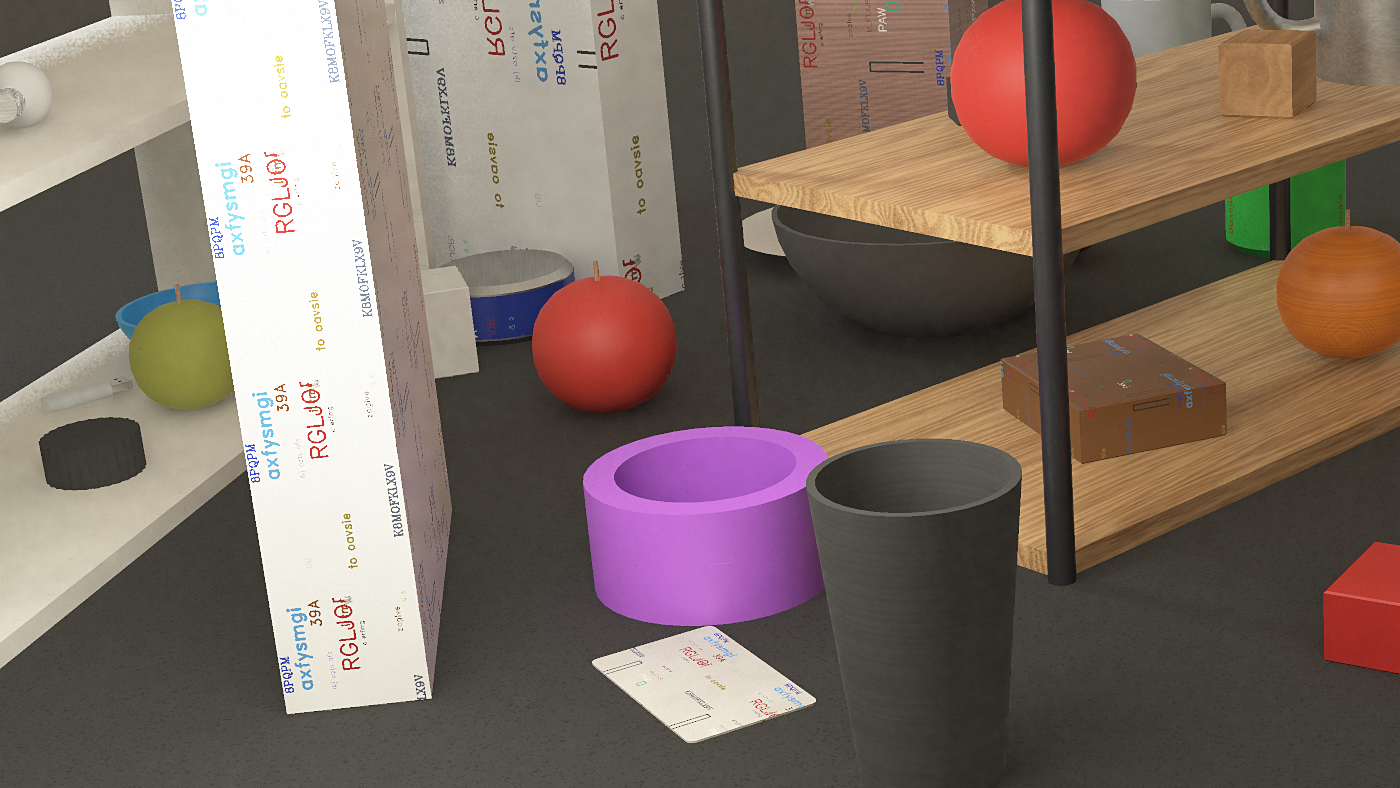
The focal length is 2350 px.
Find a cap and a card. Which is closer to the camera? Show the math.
Cap: at (92, 453), depth ≈ 112.4 cm
Card: at (703, 684), depth ≈ 88.6 cm
Comparison: 88.6 < 112.4
Answer: card
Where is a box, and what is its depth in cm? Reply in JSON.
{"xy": [1123, 397], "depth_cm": 104.3}
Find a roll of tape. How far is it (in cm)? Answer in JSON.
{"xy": [709, 539], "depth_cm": 92.7}
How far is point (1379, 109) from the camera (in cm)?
105.1
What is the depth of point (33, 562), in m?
1.04
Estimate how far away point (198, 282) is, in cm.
143.1
